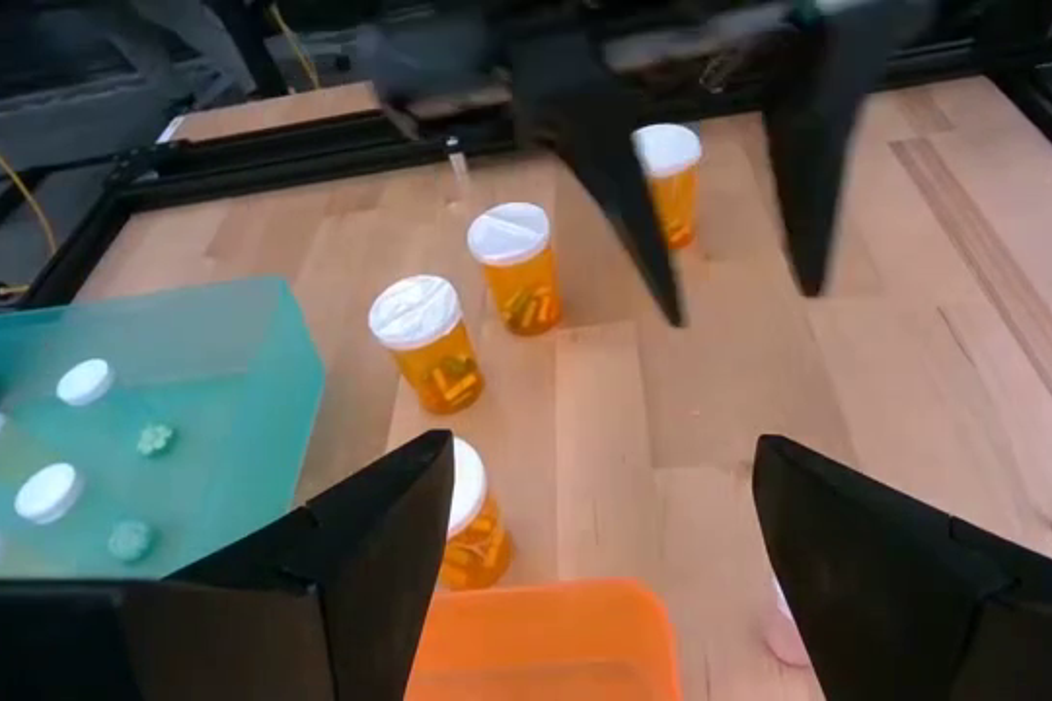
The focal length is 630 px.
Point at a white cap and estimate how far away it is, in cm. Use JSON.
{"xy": [415, 310], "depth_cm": 31.3}
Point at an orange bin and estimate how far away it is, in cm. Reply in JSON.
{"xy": [567, 641], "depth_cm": 24.2}
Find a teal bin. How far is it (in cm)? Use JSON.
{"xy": [213, 382], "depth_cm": 40.2}
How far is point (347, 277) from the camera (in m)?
0.448
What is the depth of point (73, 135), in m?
2.777
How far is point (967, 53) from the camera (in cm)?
46.4
